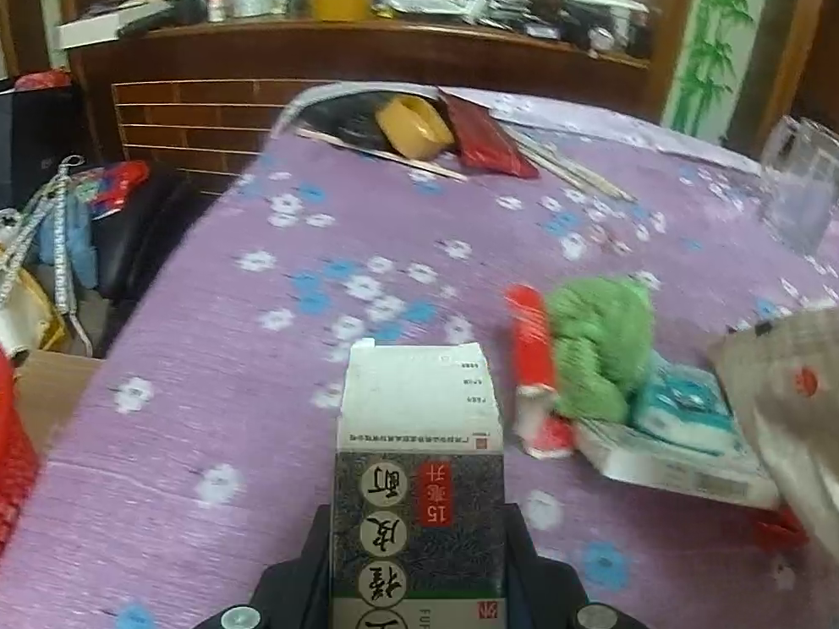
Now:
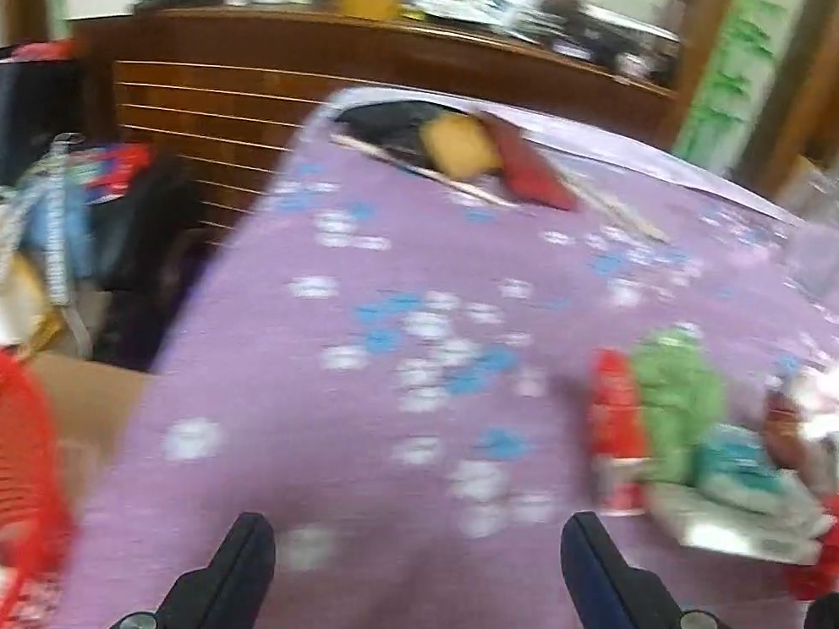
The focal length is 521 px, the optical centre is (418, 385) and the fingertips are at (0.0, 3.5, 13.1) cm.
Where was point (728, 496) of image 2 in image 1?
[669, 433]
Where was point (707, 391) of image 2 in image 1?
[629, 319]
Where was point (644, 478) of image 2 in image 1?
[570, 415]
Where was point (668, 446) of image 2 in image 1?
[590, 380]
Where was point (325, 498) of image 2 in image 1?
[241, 440]
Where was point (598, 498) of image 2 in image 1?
[519, 439]
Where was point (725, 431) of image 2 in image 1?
[671, 369]
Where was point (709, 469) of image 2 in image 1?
[646, 405]
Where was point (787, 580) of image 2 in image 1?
[749, 525]
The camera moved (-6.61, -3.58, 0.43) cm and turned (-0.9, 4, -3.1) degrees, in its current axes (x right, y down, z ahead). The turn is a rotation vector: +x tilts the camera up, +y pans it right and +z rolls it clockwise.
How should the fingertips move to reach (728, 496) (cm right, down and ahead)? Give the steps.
Same point in image 1: (669, 433)
Lens distortion: too large to triangulate
Depth ≈ 25.3 cm
Right of the camera ≈ 17.6 cm
Down from the camera ≈ 6.3 cm
From the fingertips = (right, down, depth) - fingertips = (17.6, 6.3, 25.3) - (0.0, 3.5, 13.1) = (17.6, 2.8, 12.2) cm
Would the fingertips close on that exact spot? no
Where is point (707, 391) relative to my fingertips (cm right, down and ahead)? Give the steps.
Same point in image 1: (629, 319)
Lens distortion: too large to triangulate
Depth ≈ 25.2 cm
Right of the camera ≈ 15.7 cm
Down from the camera ≈ 0.3 cm
From the fingertips = (right, down, depth) - fingertips = (15.7, 0.3, 25.2) - (0.0, 3.5, 13.1) = (15.7, -3.2, 12.1) cm
Would the fingertips close on that exact spot? no
